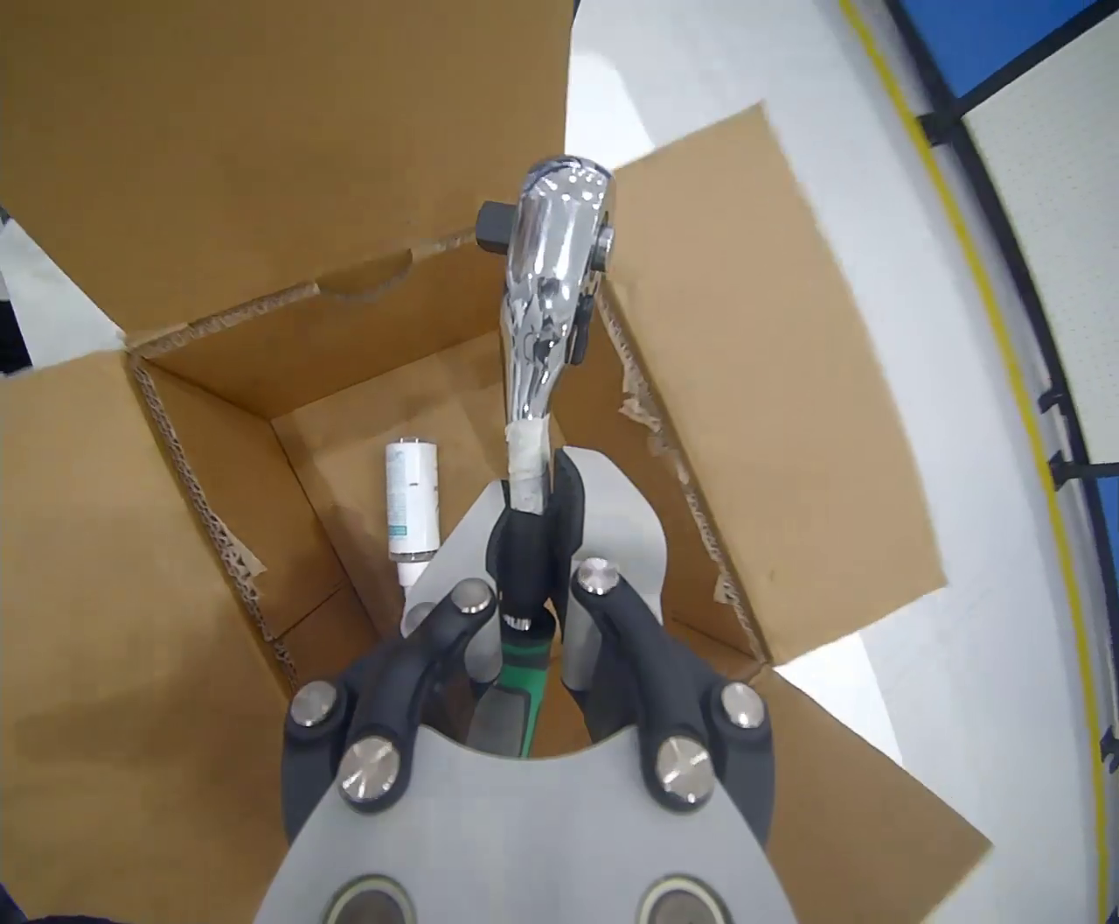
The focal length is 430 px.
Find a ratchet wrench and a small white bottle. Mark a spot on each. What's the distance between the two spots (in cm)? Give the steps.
Ratchet wrench: pixel (552, 289), depth ~ 10.1 cm
Small white bottle: pixel (409, 500), depth ~ 31.5 cm
Difference in the image plane ~ 12.6 cm
Depth difference = 31.5 - 10.1 = 21.4 cm
Distance = sqrt(difference in the image plane**2 + depth difference**2) = sqrt(12.6**2 + 21.4**2) = 24.8 cm
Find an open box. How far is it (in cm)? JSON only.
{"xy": [741, 348], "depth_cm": 23.7}
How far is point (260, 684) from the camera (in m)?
0.178
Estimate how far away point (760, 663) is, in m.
0.252
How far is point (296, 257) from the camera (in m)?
0.189
